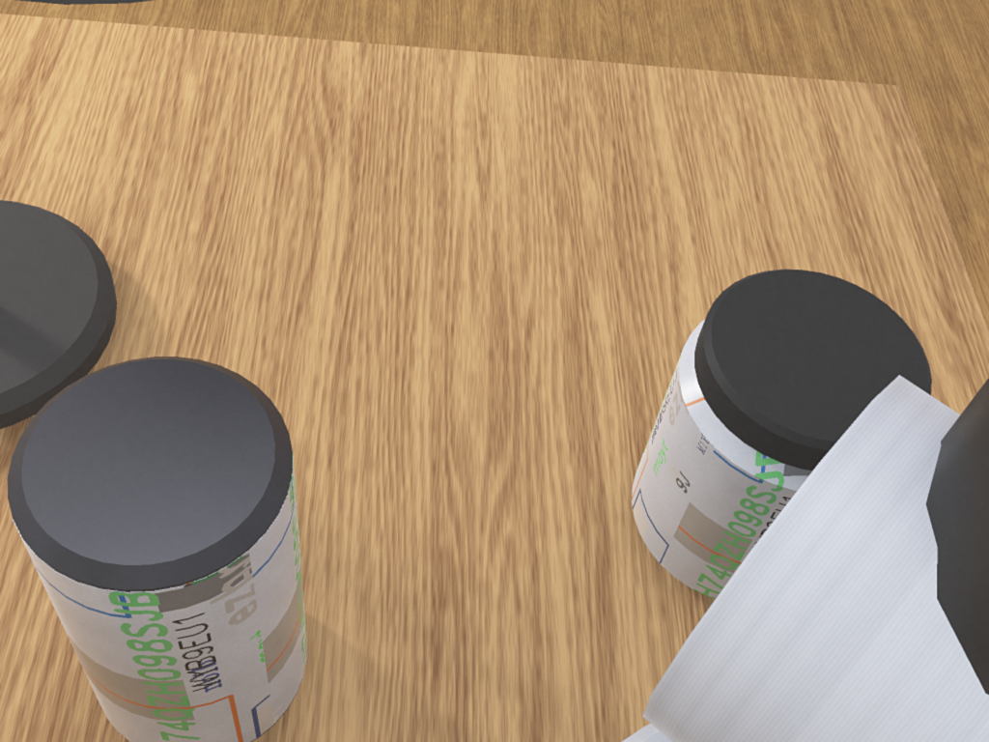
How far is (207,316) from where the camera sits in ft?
1.467

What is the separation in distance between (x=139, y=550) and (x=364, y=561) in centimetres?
14.6

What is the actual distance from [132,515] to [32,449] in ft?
0.101

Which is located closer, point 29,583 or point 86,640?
point 86,640

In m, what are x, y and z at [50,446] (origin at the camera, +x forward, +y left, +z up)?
(0.263, 0.105, -0.018)

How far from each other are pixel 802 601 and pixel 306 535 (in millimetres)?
251

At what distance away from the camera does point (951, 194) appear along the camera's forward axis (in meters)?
1.752

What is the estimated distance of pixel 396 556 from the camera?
39.1 centimetres

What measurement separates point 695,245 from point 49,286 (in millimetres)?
271

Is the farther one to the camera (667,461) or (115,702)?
(667,461)

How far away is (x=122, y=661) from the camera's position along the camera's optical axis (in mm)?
281

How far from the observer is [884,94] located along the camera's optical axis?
0.583 m

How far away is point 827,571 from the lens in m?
0.169

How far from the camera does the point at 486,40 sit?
186.9cm

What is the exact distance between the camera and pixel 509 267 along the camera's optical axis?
1.577 feet

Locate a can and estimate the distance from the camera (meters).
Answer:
(169, 545), 0.251 meters

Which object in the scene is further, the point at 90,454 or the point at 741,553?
the point at 741,553

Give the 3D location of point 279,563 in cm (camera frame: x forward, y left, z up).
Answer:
(28.0, 5.4, -4.8)
